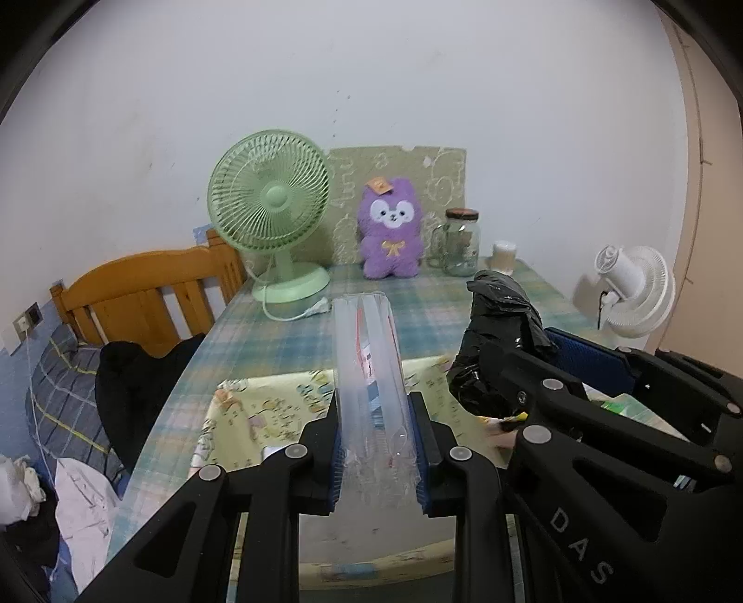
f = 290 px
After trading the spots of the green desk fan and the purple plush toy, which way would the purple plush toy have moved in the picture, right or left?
left
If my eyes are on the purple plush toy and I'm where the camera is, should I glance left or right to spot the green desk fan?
left
